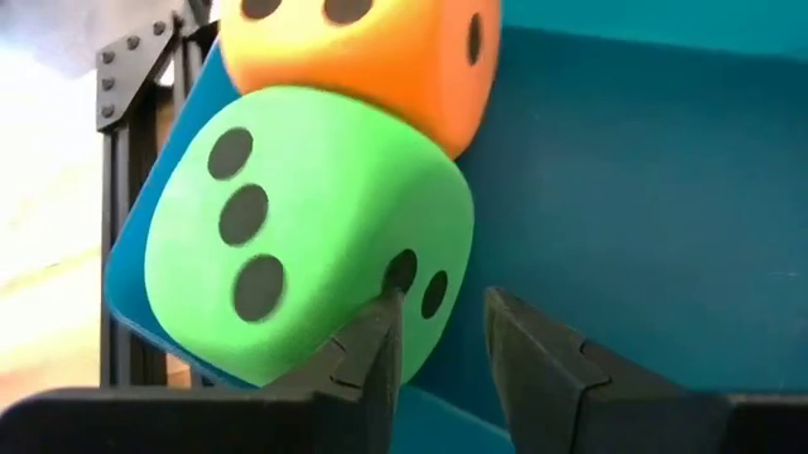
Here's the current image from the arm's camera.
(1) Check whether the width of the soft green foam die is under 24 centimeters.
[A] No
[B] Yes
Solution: [B]
